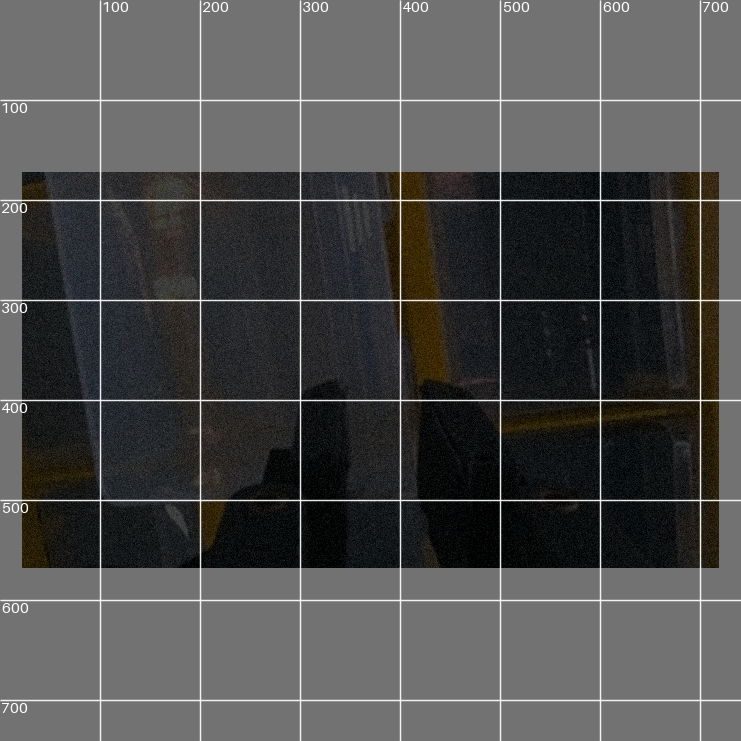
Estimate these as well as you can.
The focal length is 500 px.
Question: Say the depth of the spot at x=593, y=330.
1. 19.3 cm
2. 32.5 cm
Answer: 1

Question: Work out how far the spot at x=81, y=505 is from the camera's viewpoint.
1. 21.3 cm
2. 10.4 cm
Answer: 1

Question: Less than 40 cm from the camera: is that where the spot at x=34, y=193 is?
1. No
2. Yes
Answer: 2

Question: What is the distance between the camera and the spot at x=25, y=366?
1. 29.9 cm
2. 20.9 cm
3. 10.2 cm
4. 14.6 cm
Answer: 2

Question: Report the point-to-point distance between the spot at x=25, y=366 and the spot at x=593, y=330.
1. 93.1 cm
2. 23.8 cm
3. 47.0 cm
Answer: 2

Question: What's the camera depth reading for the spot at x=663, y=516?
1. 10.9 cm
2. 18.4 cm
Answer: 2

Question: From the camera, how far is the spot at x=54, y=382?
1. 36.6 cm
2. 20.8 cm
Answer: 2

